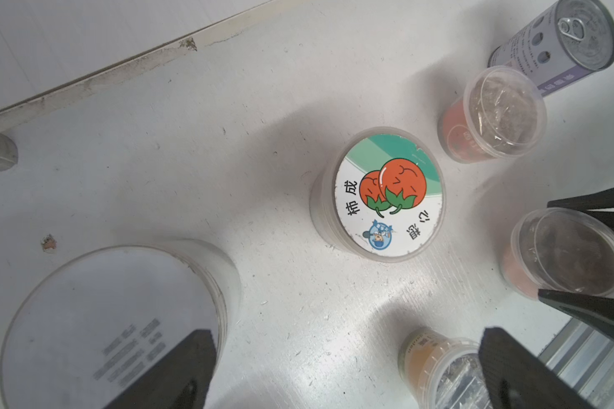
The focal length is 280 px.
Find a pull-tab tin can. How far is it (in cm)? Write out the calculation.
Location: (564, 47)
Endpoints: (533, 20), (580, 78)
Apparent size = sqrt((580 - 533)^2 + (78 - 20)^2) = 75 px
Actual size ≈ 6.8 cm
Depth = focal length * actual size / apparent size = 280 * 6.8 / 75 = 25.4 cm
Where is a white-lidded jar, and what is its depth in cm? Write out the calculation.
Location: (378, 194)
Endpoints: (358, 254), (404, 131)
Apparent size = sqrt((404 - 358)^2 + (254 - 131)^2) = 131 px
Actual size ≈ 8.2 cm
Depth = focal length * actual size / apparent size = 280 * 8.2 / 131 = 17.5 cm
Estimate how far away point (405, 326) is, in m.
0.260
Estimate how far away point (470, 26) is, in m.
0.330
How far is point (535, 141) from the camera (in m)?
0.245
